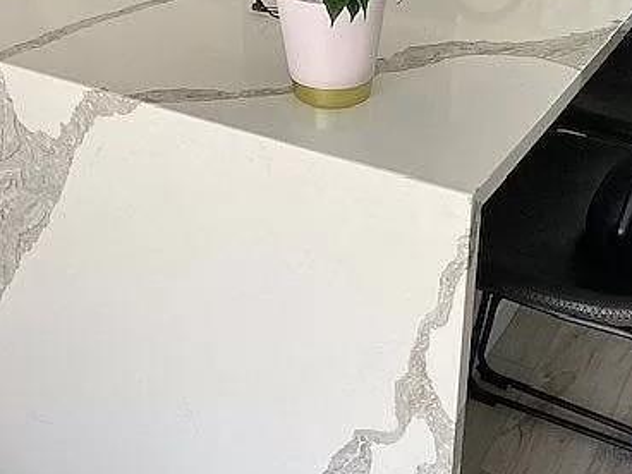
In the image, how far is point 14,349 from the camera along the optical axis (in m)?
1.46

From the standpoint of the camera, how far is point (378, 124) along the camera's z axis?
994 millimetres

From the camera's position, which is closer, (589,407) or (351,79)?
(351,79)

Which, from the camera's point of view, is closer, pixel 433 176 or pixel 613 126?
pixel 433 176

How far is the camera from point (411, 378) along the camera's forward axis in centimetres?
104

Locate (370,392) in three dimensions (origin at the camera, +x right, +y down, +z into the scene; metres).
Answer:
(0.07, 0.19, 1.09)

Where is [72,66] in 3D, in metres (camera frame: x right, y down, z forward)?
(-0.30, -0.21, 1.13)

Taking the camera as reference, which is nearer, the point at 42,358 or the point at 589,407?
the point at 42,358

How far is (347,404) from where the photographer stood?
112 centimetres

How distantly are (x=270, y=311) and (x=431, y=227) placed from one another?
0.94 feet

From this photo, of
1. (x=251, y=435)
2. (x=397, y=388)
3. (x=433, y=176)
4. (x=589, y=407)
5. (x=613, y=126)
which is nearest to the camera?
(x=433, y=176)

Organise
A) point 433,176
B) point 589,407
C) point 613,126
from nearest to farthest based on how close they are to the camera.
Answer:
1. point 433,176
2. point 613,126
3. point 589,407

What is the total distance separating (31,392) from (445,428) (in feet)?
2.50

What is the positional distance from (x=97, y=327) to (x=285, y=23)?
57 centimetres

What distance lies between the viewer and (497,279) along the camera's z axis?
48.9 inches

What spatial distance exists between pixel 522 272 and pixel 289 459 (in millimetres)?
409

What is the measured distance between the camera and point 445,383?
1.01 metres

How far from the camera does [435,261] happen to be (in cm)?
93

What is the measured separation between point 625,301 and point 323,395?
1.35 feet

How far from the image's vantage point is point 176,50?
1183mm

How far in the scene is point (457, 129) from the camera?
3.22 ft

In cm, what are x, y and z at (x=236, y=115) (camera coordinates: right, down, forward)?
(-9, -14, 102)

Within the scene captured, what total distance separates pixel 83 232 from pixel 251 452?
1.25 feet
